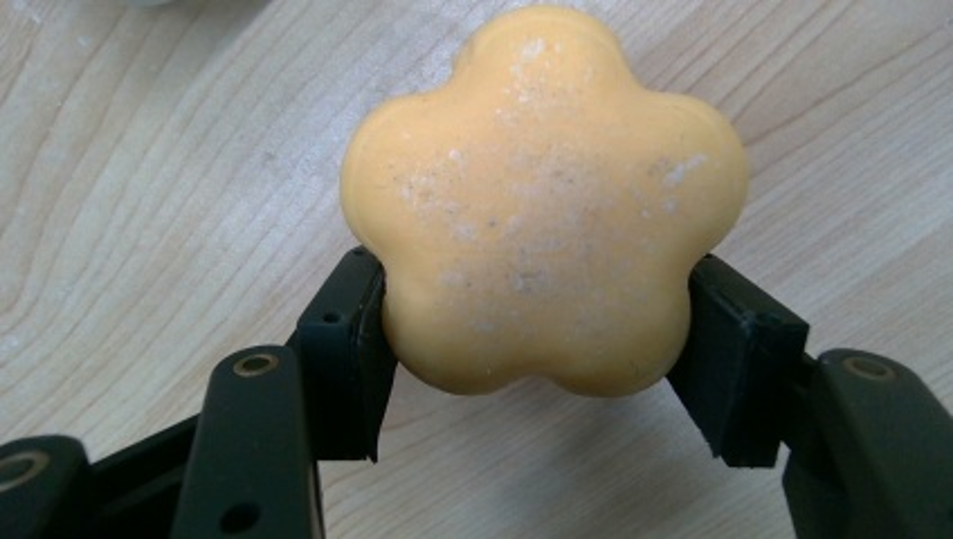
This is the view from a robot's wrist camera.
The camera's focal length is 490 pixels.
<question>Check whether the flower-shaped orange soap bar @ (545, 183) measures more than 120mm from side to side.</question>
<answer>no</answer>
